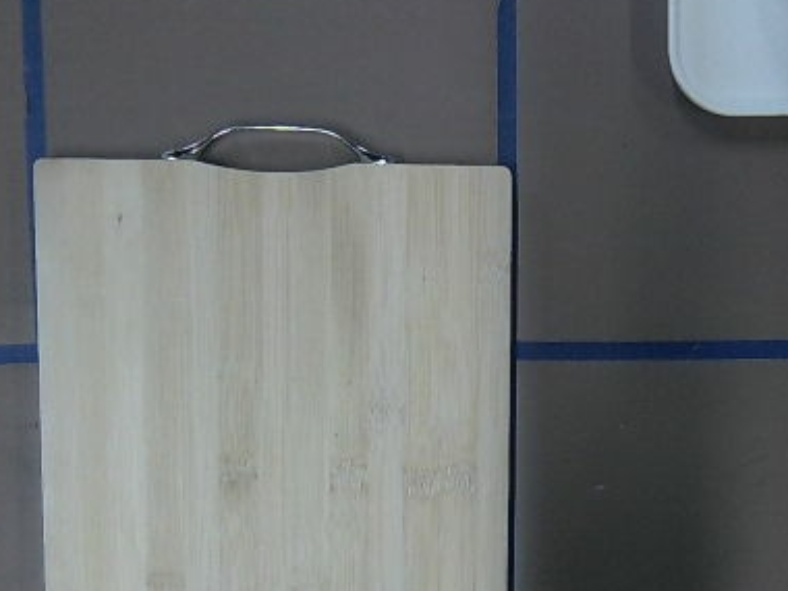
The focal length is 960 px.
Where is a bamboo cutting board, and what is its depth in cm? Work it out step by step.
Pixel: (276, 349)
Endpoints: (44, 475), (507, 475)
Span in the image = 507 − 44 = 463 px
True span ≈ 24.6 cm
Depth = focal length × true span / span in the image = 960 × 24.6 / 463 = 51.0 cm
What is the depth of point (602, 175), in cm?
50.7
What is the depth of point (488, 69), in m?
0.500
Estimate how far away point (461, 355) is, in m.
0.508
